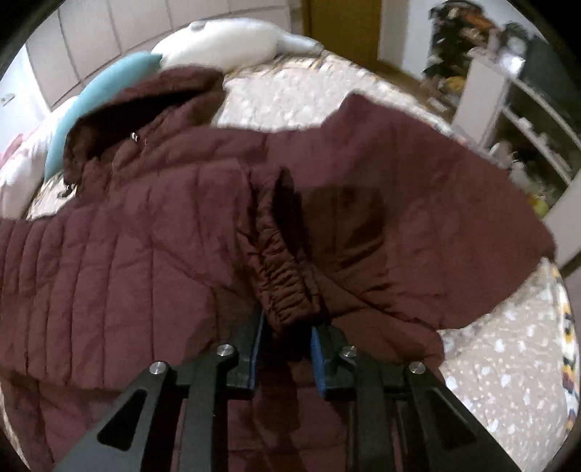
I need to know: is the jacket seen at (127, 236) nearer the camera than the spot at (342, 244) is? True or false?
false

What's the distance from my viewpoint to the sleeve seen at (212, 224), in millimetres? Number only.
127

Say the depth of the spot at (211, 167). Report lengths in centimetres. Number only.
14.6

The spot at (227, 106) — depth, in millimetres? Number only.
294

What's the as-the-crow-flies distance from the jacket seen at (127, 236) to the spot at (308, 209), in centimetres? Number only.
13.9

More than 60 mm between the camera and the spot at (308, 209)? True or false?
true

